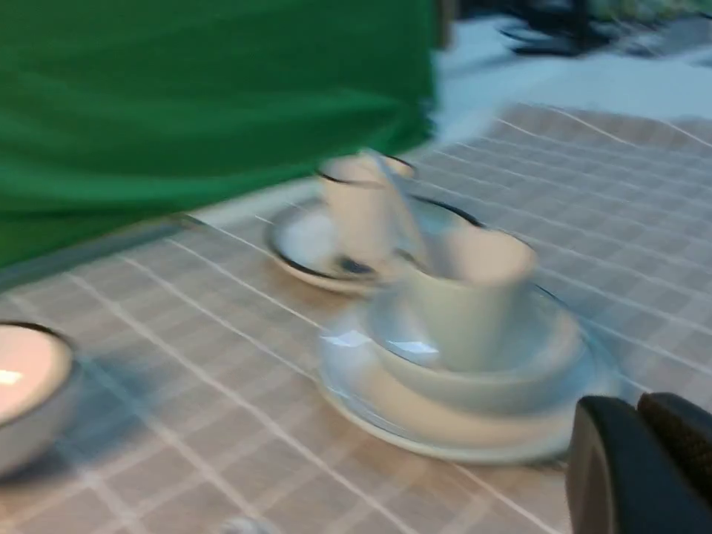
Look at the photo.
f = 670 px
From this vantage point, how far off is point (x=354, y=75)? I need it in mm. I'd say 810 mm.
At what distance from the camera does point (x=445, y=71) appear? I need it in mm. It's about 1338 mm away.
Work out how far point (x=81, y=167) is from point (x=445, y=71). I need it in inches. Straight line: 35.1 in.
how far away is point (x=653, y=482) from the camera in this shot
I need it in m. It's 0.088 m away.
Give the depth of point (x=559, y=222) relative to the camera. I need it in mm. About 651 mm from the camera.
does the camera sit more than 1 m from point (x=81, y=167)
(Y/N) N
